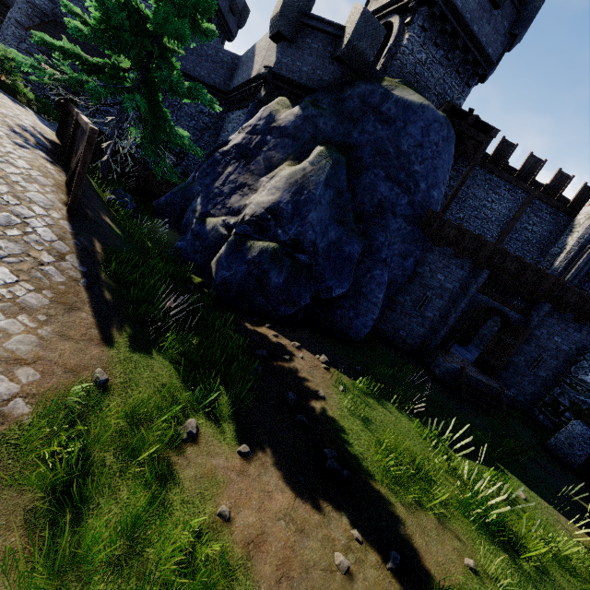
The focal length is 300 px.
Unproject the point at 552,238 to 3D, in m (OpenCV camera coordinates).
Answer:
(16.17, -3.56, 18.52)

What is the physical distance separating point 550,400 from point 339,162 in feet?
46.6

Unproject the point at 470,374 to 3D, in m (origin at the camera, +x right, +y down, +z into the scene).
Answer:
(7.09, 3.22, 11.91)

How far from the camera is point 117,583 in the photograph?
8.88ft

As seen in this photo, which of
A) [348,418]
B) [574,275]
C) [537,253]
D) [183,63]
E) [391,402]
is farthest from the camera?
[183,63]

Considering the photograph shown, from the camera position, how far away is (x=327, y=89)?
41.4ft

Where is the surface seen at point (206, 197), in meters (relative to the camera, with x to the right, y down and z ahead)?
(-3.43, -3.75, 11.38)

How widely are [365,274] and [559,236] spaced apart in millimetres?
15819

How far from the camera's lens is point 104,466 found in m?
3.48

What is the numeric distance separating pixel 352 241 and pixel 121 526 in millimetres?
9757

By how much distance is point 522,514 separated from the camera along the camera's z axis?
6.36 metres

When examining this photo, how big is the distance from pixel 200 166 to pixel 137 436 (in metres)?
11.4

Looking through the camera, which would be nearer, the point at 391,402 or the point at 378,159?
the point at 391,402

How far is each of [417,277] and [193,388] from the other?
10.7 m

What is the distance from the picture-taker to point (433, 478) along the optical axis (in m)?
5.85

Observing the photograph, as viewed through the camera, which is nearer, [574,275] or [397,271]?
[397,271]

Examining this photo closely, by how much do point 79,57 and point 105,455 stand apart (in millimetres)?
12748

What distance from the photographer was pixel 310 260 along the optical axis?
9.90 metres

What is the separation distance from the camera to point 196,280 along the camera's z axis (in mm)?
9859

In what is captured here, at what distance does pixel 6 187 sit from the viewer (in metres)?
5.90

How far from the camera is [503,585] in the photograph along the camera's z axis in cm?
435

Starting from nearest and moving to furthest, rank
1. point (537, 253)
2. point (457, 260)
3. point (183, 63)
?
point (457, 260) → point (537, 253) → point (183, 63)

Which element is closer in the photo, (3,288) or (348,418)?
(3,288)
